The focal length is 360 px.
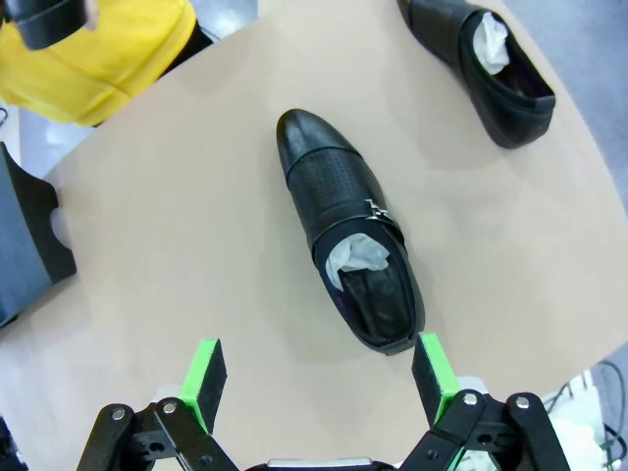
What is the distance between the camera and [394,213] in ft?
1.241

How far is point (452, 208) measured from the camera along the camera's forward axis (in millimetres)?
366

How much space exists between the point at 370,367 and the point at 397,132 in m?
0.264

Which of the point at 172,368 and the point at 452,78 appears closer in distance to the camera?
the point at 452,78

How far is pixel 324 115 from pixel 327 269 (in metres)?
0.198

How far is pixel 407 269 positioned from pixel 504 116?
0.182 m

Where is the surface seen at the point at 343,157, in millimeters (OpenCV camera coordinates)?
(30, -85, 346)

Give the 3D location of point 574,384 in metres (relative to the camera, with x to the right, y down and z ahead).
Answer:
(0.423, 0.229, 0.434)

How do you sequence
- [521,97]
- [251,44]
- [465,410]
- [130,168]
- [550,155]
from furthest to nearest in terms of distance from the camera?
1. [130,168]
2. [251,44]
3. [550,155]
4. [521,97]
5. [465,410]

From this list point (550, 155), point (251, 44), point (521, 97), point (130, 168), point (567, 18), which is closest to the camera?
point (521, 97)

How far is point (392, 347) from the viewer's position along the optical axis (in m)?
0.294

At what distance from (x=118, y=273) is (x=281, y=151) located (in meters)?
0.287

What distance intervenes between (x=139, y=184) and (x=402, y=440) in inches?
18.53

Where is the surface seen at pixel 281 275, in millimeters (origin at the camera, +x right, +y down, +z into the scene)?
(-37, 37, 401)

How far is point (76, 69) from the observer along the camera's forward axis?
1.475 ft

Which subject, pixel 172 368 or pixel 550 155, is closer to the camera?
pixel 550 155

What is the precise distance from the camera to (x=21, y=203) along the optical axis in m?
0.392

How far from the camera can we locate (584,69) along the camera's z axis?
1089mm

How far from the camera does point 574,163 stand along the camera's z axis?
335 millimetres

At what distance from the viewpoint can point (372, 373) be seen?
14.81 inches

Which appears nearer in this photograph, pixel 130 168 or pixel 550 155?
pixel 550 155

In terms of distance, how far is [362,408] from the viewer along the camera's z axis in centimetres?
37.7

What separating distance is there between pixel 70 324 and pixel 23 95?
0.408 metres
